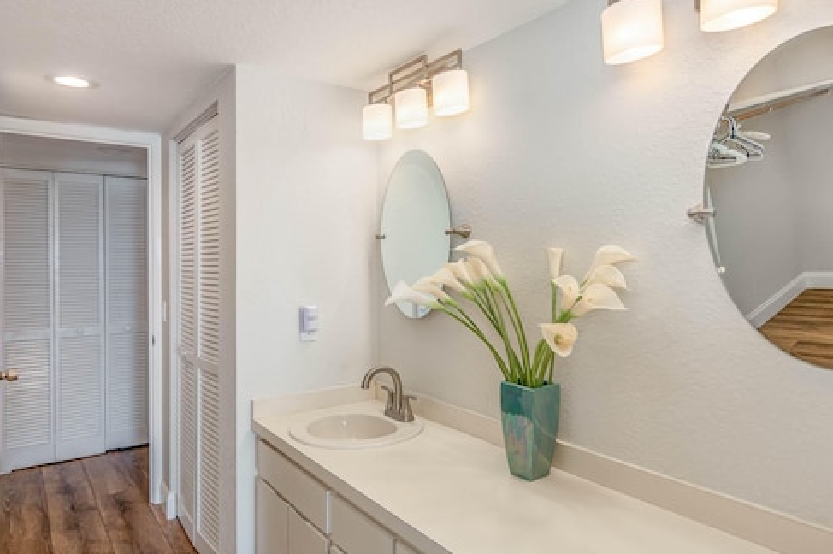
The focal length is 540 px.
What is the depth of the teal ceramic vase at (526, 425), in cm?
149.5
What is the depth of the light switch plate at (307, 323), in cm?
218.2
